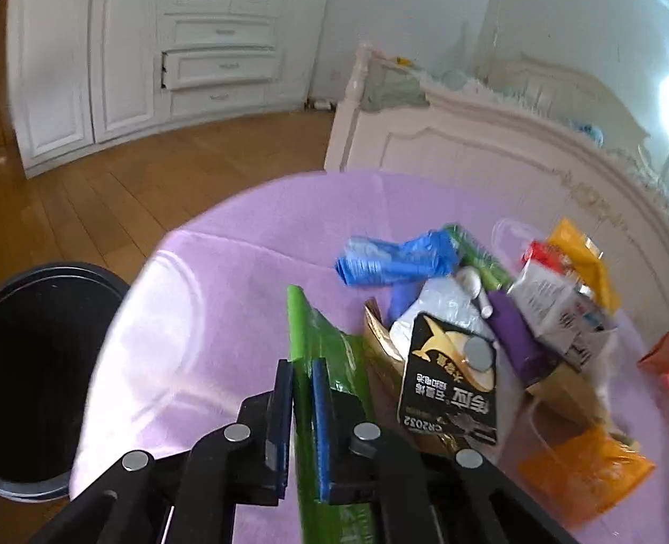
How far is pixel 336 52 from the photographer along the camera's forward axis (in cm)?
233.4

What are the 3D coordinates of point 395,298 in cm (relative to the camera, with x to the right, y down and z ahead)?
(4.0, 1.7, 21.0)

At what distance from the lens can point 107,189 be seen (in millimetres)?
1158

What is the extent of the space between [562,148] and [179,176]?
4.977 feet

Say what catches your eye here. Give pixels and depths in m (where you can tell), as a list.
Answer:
- purple worktop (203, 317): 0.178 m
- black bin (17, 376)

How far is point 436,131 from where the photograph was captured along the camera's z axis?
1037 mm

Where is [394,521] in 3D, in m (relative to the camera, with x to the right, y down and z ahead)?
(0.013, 0.046, 0.048)

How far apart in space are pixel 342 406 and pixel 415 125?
3.852 feet

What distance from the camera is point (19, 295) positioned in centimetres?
25.8

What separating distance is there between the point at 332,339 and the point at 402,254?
3.80 inches

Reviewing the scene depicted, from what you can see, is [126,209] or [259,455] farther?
[126,209]

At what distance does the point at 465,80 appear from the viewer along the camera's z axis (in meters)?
1.04

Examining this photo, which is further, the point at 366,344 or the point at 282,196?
the point at 282,196

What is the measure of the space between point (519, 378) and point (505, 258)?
174 mm

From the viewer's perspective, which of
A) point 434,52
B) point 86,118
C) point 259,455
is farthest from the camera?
point 434,52

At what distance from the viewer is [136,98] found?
1.41 metres

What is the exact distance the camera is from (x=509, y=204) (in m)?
1.01

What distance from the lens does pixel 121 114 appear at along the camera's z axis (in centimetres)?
139.2
